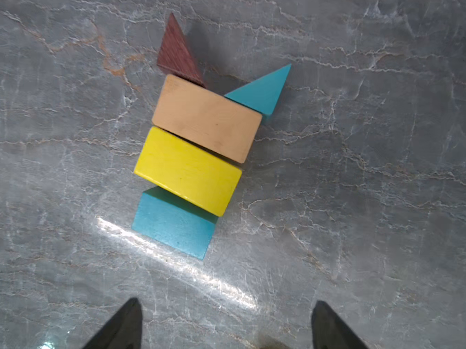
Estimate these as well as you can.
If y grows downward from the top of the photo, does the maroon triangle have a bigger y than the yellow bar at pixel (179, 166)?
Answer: no
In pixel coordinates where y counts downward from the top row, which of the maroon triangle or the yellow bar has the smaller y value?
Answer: the maroon triangle
